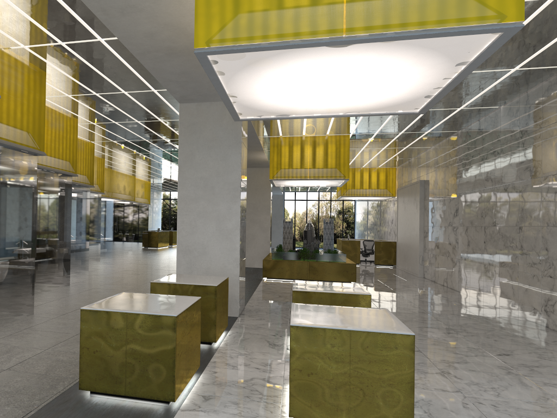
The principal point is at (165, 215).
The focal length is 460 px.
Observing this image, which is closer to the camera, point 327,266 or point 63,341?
point 63,341

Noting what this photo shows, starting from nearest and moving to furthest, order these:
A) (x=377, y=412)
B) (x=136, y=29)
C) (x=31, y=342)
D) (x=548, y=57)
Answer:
(x=377, y=412), (x=136, y=29), (x=31, y=342), (x=548, y=57)

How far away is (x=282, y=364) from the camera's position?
7610 millimetres

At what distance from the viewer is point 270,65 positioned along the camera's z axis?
5457 mm

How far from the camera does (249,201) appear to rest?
25.1 m

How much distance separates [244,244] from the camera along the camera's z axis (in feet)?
40.9

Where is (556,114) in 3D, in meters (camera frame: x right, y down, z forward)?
(9.03, -2.34, 10.73)

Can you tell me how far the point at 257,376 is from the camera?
22.9ft

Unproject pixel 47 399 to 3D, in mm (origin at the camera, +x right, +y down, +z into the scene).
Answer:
(-1506, 2327, 5884)

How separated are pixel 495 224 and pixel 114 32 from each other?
42.2 feet

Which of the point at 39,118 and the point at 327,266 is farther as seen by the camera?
the point at 327,266

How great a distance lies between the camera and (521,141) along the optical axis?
1235 cm

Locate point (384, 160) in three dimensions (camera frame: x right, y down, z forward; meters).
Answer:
(11.70, -2.98, 24.83)

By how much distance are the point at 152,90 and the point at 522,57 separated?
8.42 meters

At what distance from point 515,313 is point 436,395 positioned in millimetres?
8480

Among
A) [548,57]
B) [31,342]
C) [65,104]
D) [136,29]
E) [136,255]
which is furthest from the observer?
[136,255]

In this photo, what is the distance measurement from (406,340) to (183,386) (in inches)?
108

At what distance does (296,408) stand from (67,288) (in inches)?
448

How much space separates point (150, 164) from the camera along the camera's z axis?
28.9m

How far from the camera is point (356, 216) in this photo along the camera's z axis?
46697 millimetres

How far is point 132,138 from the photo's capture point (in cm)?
2005

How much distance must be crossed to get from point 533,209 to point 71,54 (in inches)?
468

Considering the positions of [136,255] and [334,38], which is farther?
[136,255]
